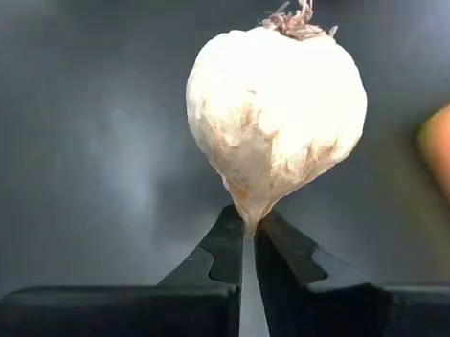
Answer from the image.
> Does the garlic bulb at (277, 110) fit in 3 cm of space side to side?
No.
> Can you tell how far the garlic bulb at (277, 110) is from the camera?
Depth: 3.3 in.
